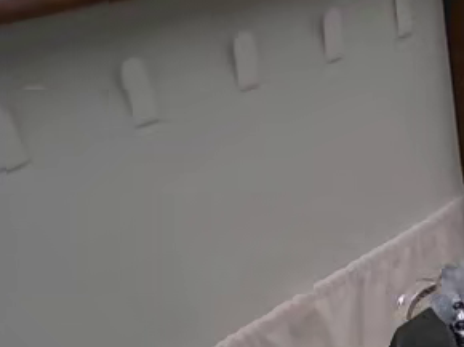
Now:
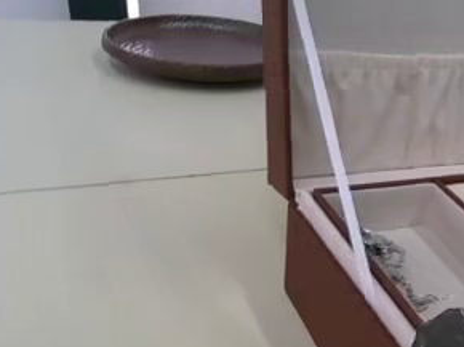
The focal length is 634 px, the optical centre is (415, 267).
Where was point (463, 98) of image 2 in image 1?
out of view
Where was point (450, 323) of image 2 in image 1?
on the gripper
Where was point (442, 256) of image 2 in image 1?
out of view
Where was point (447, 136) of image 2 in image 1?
out of view
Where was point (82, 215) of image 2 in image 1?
out of view
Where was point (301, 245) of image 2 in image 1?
out of view
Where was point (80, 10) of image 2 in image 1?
out of view
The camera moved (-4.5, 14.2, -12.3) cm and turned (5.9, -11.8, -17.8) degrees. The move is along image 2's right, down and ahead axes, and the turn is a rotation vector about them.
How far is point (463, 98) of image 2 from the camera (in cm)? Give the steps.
In image 1: out of view, so can't triangulate
Depth by eye ≈ 34.5 cm
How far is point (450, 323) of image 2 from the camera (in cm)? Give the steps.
In image 1: it moves with the camera, so can't triangulate
Depth by eye ≈ 8.7 cm
